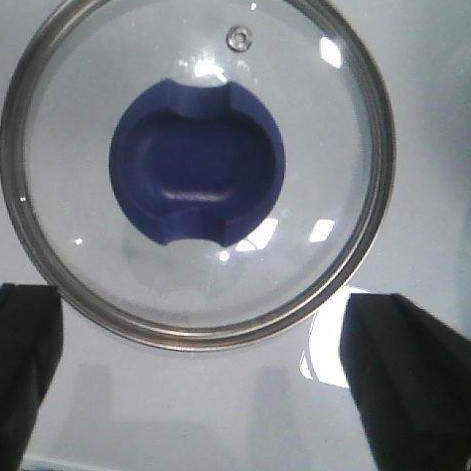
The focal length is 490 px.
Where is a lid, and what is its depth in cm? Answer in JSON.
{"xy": [197, 150], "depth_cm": 17.0}
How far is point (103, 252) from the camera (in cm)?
22.7
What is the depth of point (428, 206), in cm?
22.2
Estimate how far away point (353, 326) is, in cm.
10.5
